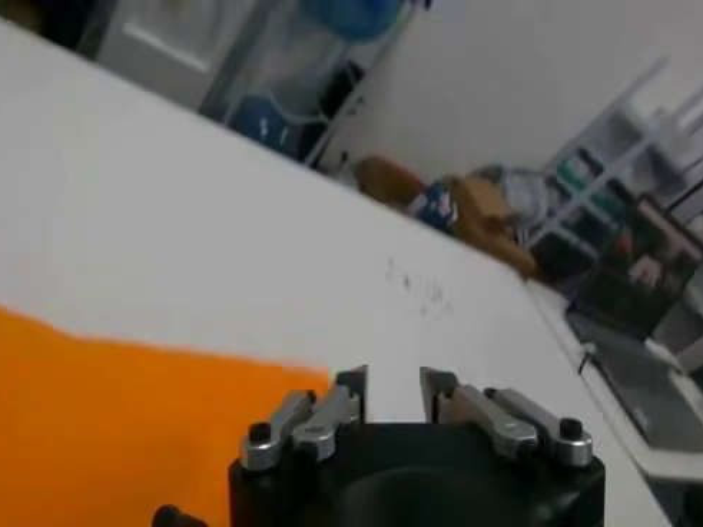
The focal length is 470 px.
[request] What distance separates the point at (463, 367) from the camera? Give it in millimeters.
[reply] 484 mm.
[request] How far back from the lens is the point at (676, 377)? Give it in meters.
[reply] 0.962 m.
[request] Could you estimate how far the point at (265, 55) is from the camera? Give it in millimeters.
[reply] 1815 mm.
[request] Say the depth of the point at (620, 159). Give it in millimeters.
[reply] 2346 mm.
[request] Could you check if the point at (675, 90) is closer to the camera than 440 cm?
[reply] Yes.
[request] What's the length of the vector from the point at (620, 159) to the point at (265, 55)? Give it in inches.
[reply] 71.5 in.
